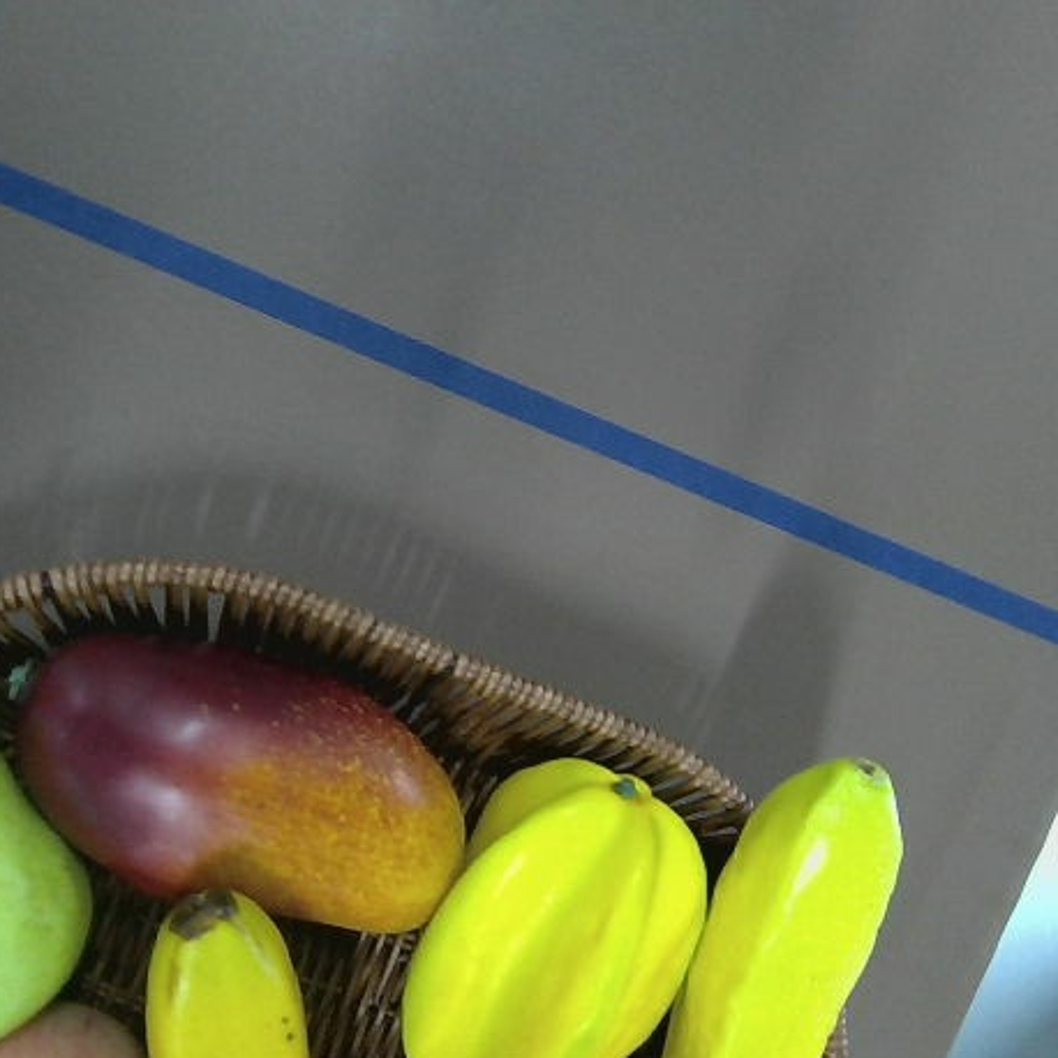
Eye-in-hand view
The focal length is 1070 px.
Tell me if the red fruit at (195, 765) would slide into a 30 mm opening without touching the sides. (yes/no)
no
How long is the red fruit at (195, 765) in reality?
It's about 109 mm long.
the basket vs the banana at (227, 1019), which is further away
The farther one is the basket.
